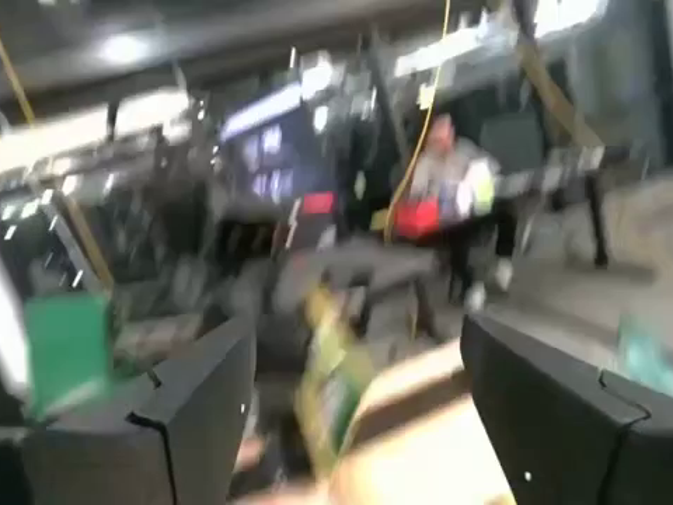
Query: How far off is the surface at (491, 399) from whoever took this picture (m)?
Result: 0.091 m.
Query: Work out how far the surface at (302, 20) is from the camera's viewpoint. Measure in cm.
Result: 326.3 cm.
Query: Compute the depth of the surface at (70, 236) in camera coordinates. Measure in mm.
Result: 3190 mm.
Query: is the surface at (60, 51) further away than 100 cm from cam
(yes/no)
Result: Yes.
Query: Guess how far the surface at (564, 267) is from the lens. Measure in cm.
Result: 353.0 cm.
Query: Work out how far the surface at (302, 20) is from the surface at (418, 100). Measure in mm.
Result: 1092 mm.
